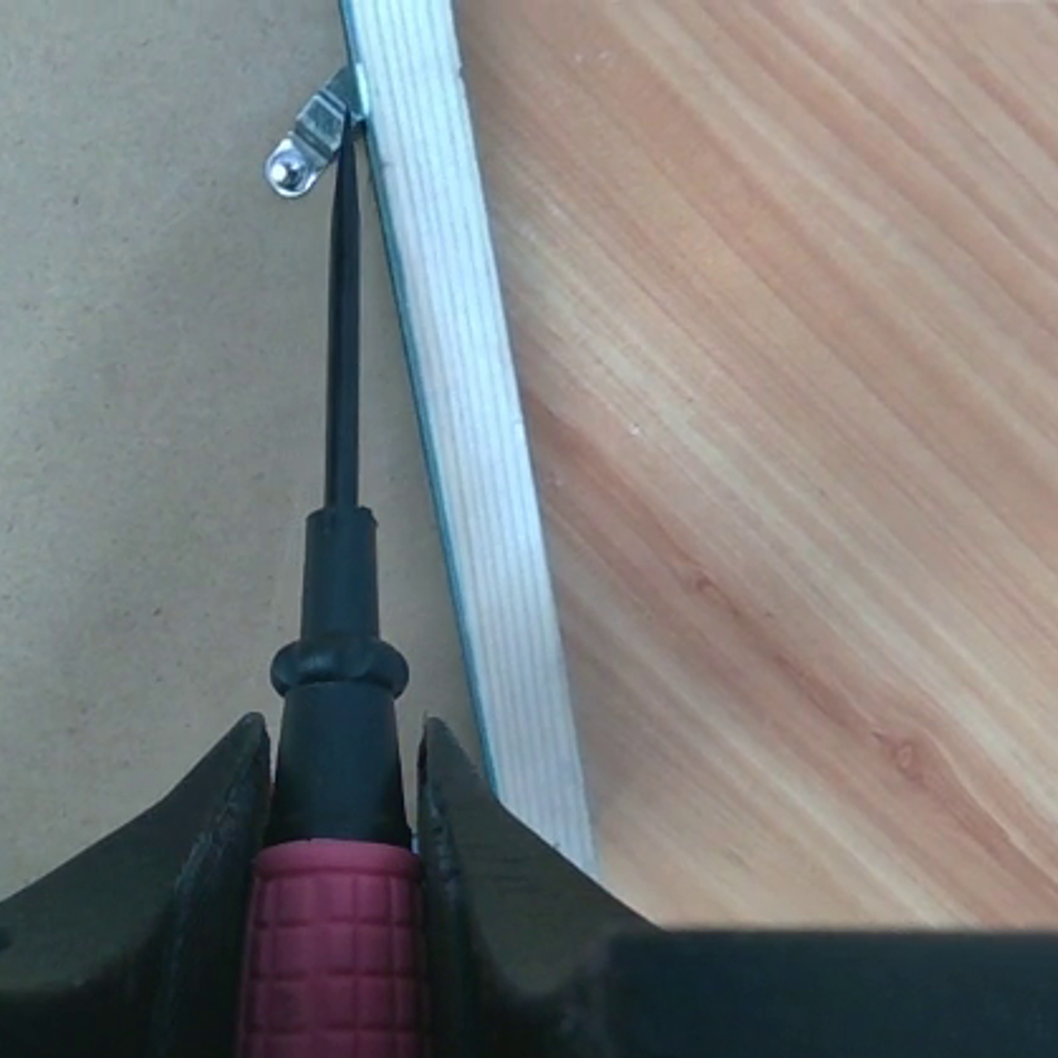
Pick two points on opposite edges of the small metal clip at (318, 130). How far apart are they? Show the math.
Actual size ≈ 2.2 cm
Edges: (275, 192), (355, 79)
Apparent size = √((355 - 275)² + (192 - 79)²) = 138 px
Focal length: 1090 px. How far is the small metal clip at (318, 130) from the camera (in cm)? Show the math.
Distance = focal length · actual size / apparent size = 1090 · 2.2 / 138 = 17.4 cm
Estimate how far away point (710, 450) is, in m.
0.194
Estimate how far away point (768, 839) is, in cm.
20.7
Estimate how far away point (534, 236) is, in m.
0.185
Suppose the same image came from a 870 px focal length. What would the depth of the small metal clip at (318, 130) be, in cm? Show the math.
Distance = focal length · actual size / apparent size = 870 · 2.2 / 138 = 13.9 cm
